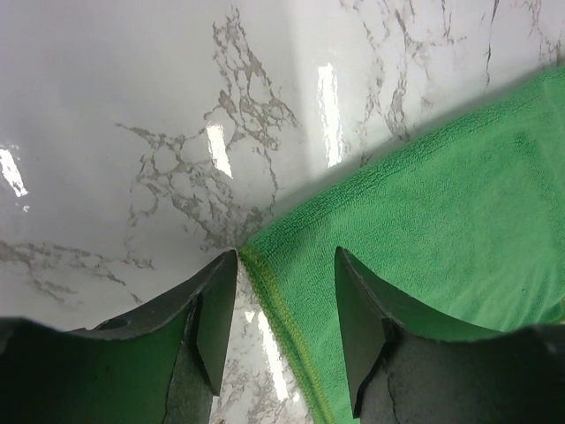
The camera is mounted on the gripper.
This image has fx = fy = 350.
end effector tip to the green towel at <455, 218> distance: 0.129 meters
